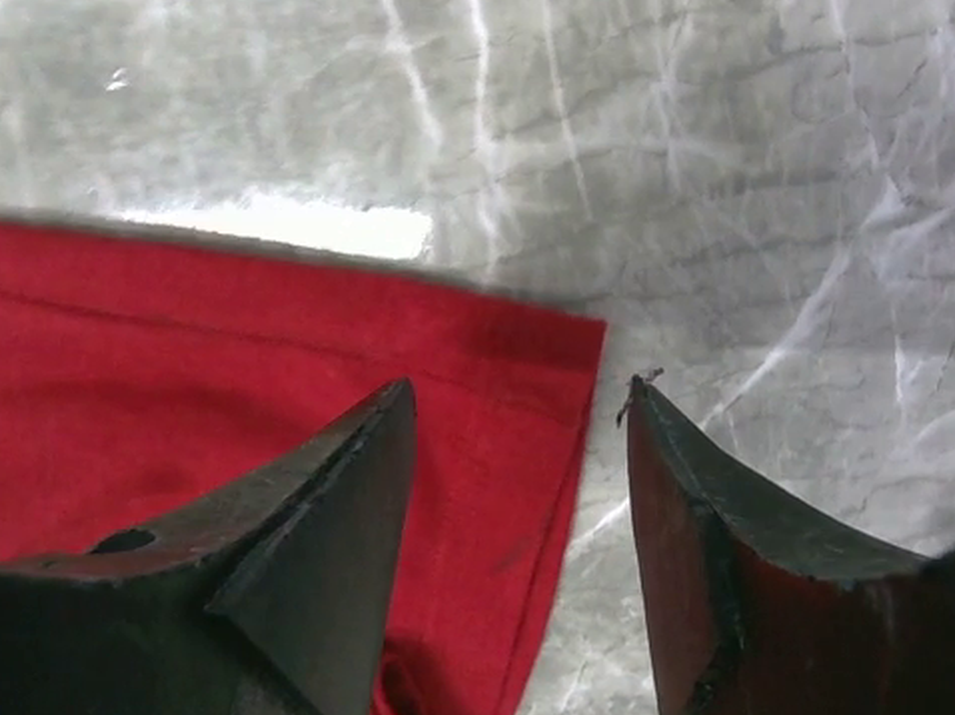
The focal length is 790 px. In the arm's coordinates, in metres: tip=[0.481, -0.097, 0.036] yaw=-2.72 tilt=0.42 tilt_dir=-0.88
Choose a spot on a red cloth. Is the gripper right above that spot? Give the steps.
Red cloth: pixel (86, 380)
Where the gripper would land: (532, 345)
Gap right in the picture ≈ -0.107 m
Gap up in the picture ≈ -0.016 m
Picture right, in the arm's axes = (cos(yaw), sin(yaw)) = (cos(-2.72), sin(-2.72)) = (-0.912, -0.409)
Picture up, in the arm's axes = (-sin(yaw), cos(yaw)) = (0.409, -0.912)
Move = gap right · picture right + gap up · picture up = -0.107 · (-0.912, -0.409) + (-0.016) · (0.409, -0.912) = (0.091, 0.058) m
New position = tip + move = (0.481, -0.097) + (0.091, 0.058) = (0.572, -0.039) m
Distance to move = √(0.091² + 0.058²) = 0.108 m
Lined up (within 0.02 m)? 0.108 ≥ 0.02, so no
